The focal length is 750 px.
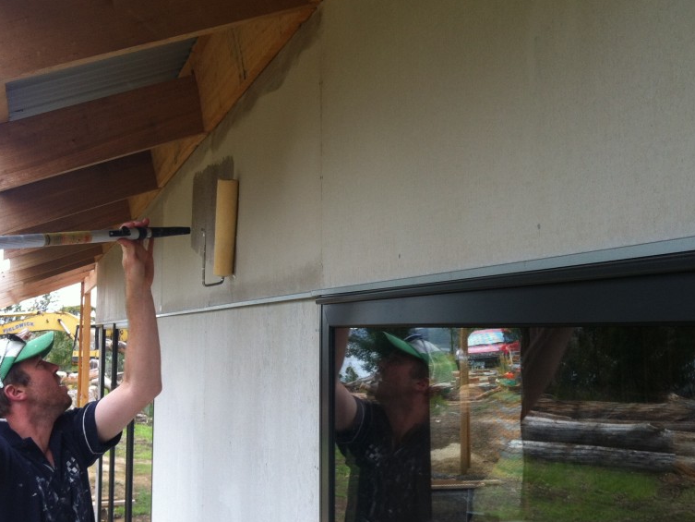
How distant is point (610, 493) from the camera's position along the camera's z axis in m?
1.06

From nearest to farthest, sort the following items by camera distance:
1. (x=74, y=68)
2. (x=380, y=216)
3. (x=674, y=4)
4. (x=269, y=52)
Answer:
(x=674, y=4)
(x=380, y=216)
(x=269, y=52)
(x=74, y=68)

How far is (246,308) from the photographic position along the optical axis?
2.88 metres

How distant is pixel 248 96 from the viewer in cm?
297

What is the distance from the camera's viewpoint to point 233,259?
3081mm

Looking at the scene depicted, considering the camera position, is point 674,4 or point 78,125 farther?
point 78,125

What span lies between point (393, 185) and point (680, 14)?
871mm

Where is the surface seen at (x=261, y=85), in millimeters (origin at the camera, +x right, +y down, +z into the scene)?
(-323, -661, 2799)

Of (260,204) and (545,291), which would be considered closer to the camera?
(545,291)

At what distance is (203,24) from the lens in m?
2.22

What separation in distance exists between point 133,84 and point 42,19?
5.81 ft

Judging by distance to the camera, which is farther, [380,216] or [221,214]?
[221,214]

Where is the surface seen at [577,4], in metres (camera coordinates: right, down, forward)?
(0.35, -0.39, 1.12)

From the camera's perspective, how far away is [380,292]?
5.69 feet

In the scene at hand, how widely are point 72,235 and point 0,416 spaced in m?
0.82

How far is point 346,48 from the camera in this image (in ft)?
6.65

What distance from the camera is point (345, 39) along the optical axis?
204 centimetres

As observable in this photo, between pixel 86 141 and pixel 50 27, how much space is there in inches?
63.7

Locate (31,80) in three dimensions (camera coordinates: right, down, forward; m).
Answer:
(-1.41, -0.80, 3.31)

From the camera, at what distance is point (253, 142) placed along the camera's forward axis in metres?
2.87

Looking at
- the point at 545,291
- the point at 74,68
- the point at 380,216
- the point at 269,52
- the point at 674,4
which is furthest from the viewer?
the point at 74,68

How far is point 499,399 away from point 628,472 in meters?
0.34

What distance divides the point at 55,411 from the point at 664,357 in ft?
8.08
